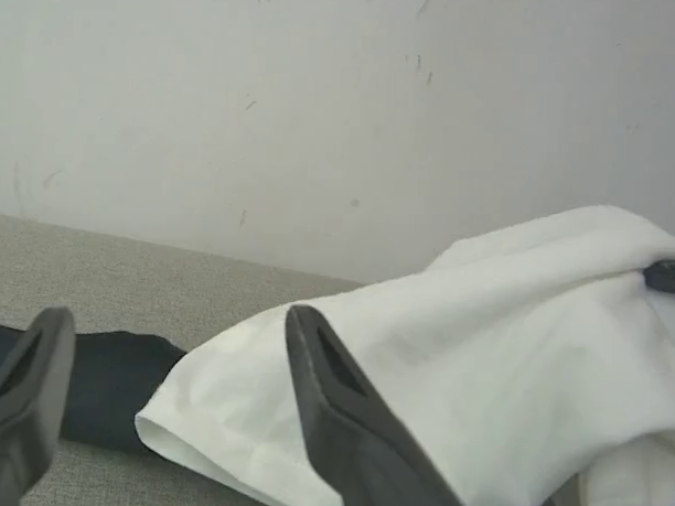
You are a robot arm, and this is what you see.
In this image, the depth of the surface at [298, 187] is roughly 0.634 meters.
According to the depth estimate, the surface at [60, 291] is 0.335 meters from the camera.
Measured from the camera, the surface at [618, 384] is 0.192 meters away.
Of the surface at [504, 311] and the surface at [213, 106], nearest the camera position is the surface at [504, 311].
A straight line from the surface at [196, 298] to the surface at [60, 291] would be 0.099 meters long.
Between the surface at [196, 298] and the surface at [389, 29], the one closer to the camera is the surface at [196, 298].
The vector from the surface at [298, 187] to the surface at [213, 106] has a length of 0.137 meters.
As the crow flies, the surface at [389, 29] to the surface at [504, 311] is 0.435 meters.
